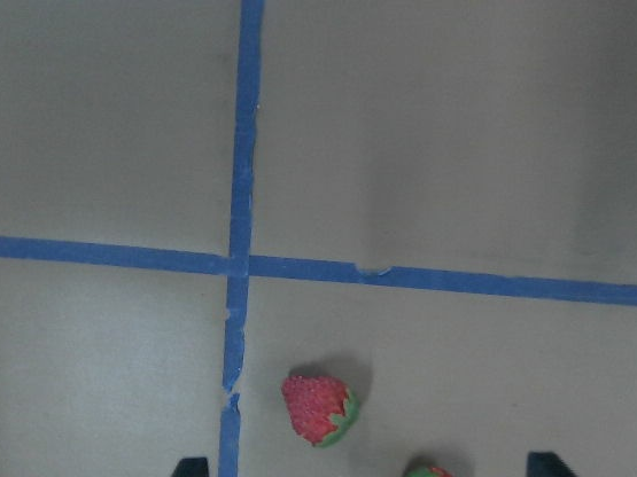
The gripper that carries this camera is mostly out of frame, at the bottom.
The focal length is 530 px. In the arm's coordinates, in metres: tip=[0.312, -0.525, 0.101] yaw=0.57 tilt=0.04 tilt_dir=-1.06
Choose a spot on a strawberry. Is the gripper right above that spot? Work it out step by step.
Strawberry: at (320, 404)
Where the gripper would land: (351, 368)
Error right in the picture ≈ -0.015 m
Error up in the picture ≈ -0.008 m
Picture right, in the arm's axes = (cos(yaw), sin(yaw)) = (cos(0.57), sin(0.57)) = (0.842, 0.540)
Picture up, in the arm's axes = (-sin(yaw), cos(yaw)) = (-0.540, 0.842)
Move = error right × picture right + error up × picture up = -0.015 × (0.842, 0.540) + (-0.008) × (-0.540, 0.842) = (-0.008, -0.015) m
Goal = tip + move = (0.312, -0.525) + (-0.008, -0.015) = (0.304, -0.540) m
Distance to move = √((-0.008)² + (-0.015)²) = 0.017 m
Lined up (within 0.02 m)? 0.017 < 0.02, so yes
